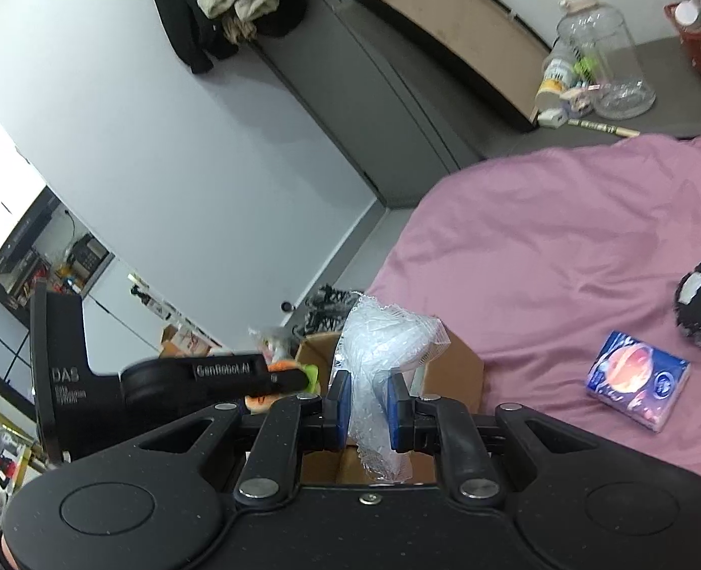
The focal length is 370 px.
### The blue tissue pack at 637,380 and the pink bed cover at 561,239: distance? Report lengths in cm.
18.3

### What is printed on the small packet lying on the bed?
It has a large pinkish-orange round shape on a blue and purple background.

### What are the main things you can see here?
Bed, tissue pack, cardboard box, clear plastic wrap, glass jar, gripper

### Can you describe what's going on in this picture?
A black gripper is in a bedroom, with crumpled clear plastic between its jaws and an open cardboard box just beyond. To the right is a bed with a pink cover and a small blue packet on it. A clear jar and other small items sit on a grey surface behind the bed, and the whole view is tilted.

